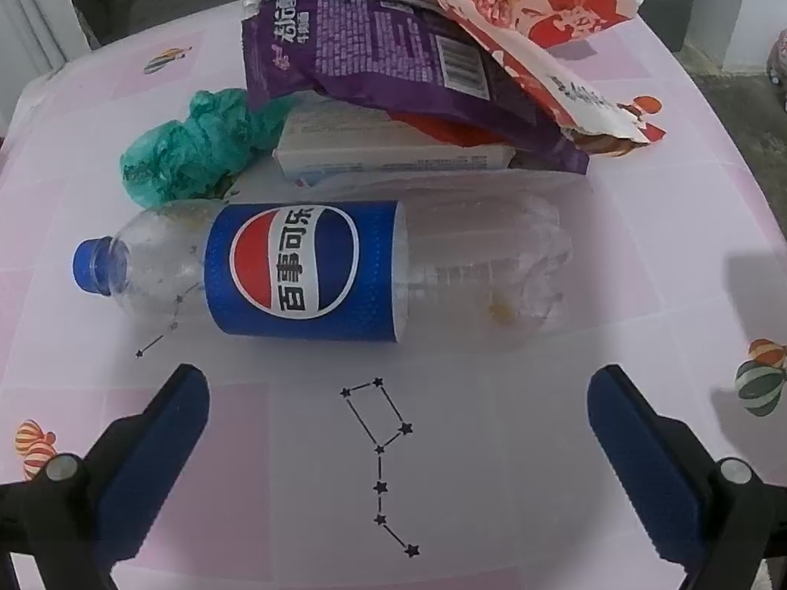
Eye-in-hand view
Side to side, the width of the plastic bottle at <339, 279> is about 5 centimetres.
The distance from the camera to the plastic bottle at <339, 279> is 17 centimetres.
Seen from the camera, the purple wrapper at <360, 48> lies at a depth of 19 centimetres.
